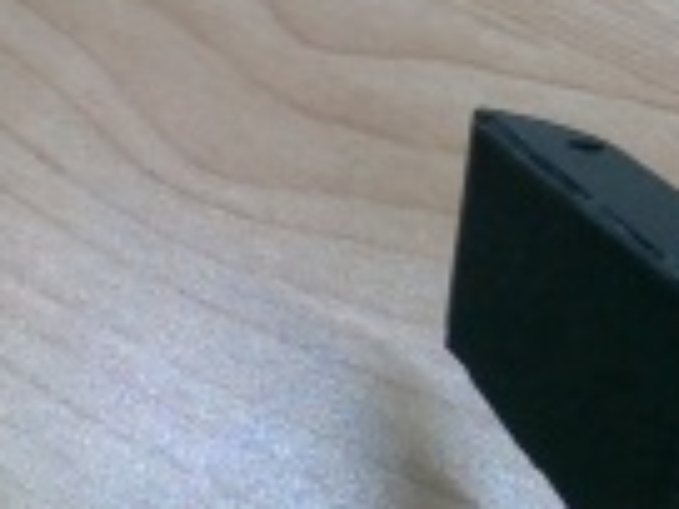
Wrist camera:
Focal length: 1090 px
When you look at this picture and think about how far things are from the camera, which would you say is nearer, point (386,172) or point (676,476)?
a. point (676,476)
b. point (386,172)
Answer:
a. point (676,476)
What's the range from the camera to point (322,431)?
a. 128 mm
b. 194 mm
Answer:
a. 128 mm
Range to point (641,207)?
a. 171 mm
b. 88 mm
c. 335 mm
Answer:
b. 88 mm
